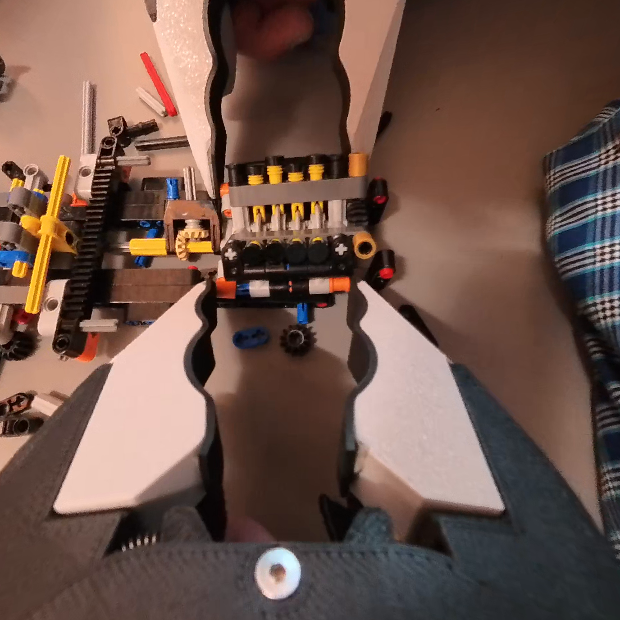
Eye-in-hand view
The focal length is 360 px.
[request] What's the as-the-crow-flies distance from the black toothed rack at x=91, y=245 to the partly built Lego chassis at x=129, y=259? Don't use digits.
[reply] two centimetres
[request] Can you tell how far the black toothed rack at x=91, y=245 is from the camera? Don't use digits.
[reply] fifteen centimetres
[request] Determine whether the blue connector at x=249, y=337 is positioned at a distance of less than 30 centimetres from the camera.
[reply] yes
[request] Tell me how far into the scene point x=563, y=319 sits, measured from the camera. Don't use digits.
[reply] sixteen centimetres
